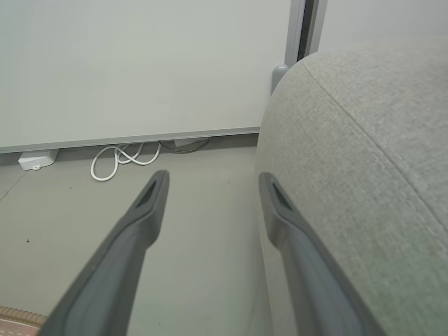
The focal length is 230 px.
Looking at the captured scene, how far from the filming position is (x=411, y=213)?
0.326 feet

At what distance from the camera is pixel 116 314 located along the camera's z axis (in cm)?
5.8

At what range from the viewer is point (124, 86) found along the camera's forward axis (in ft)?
1.774

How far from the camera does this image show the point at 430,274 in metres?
0.084

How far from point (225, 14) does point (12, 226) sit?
67.7 centimetres

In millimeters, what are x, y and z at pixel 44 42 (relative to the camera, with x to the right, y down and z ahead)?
(-388, -272, 462)

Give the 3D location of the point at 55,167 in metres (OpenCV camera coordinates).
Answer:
(-0.513, -0.001, 0.666)

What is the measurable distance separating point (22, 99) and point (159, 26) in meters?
0.394

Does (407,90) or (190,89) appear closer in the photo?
(407,90)

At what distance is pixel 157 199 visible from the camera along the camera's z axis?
87 mm

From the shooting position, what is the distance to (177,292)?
394 mm

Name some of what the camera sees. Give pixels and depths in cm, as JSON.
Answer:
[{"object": "seat", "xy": [386, 141], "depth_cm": 12.8}]

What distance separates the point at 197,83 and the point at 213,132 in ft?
0.473

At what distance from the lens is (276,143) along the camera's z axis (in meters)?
0.240

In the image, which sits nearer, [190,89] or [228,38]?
[228,38]

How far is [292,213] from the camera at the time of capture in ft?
0.269

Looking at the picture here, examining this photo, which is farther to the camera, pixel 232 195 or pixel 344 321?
pixel 232 195

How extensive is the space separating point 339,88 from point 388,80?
0.107 ft
